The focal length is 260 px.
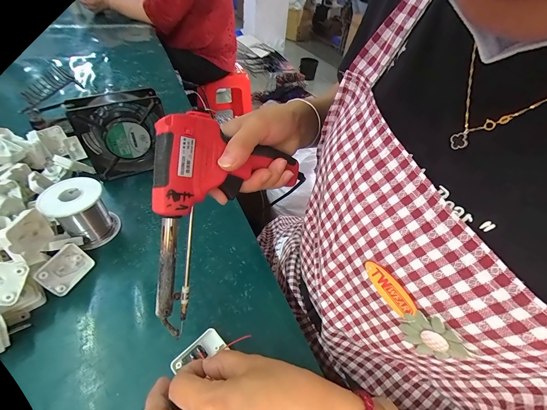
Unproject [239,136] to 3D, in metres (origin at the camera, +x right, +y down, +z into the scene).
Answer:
(-0.031, -0.061, 0.238)

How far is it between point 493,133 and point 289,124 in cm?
16.7

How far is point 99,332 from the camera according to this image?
26.6 cm

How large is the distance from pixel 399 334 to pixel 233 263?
0.204 metres

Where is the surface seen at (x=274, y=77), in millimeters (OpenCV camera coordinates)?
(5, -1047, 2160)

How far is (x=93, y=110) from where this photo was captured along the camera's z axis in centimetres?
36.1

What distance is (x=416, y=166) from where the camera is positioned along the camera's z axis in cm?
16.6

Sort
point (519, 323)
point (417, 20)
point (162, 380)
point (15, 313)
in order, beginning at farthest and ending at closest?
1. point (15, 313)
2. point (162, 380)
3. point (417, 20)
4. point (519, 323)

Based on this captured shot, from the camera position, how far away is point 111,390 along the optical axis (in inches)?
9.21

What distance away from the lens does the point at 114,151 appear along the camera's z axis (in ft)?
1.324

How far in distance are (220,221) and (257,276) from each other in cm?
10.1

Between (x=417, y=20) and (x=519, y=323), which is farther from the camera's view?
(x=417, y=20)

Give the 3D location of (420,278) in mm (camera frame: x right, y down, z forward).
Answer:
(88, 44, 159)

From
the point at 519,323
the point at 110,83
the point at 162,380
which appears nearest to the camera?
the point at 519,323

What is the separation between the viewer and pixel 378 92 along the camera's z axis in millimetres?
200

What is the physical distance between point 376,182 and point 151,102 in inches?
13.79

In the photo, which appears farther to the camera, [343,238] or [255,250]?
[255,250]

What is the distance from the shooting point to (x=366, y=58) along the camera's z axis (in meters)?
0.213

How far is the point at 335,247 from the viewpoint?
0.702 feet

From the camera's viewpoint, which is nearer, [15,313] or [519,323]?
[519,323]

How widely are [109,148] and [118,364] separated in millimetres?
296

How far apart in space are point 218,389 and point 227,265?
16.3 centimetres

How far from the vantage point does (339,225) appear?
0.211m
